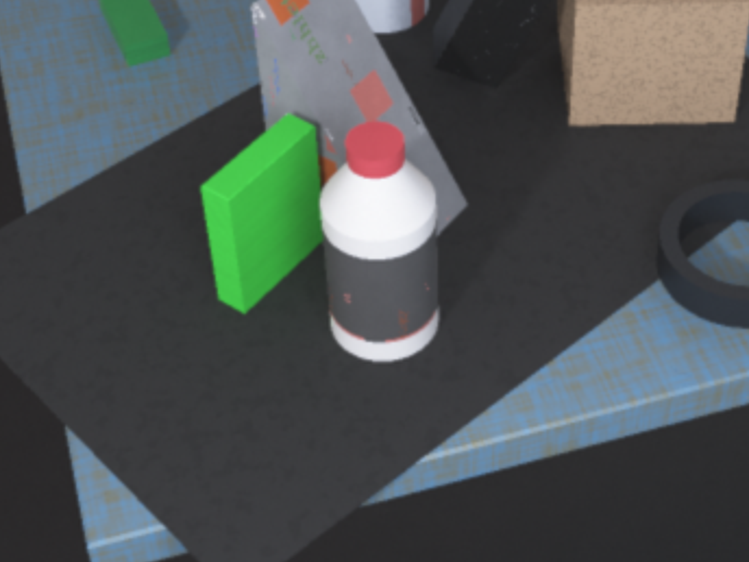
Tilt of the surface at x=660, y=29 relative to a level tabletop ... 90°
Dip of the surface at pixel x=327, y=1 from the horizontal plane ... 57°
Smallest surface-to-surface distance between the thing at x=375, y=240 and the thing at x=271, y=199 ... 3.7 centimeters
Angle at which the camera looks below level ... 47°
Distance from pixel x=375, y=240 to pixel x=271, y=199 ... 9.1 centimeters
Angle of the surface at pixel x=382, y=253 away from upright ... 0°
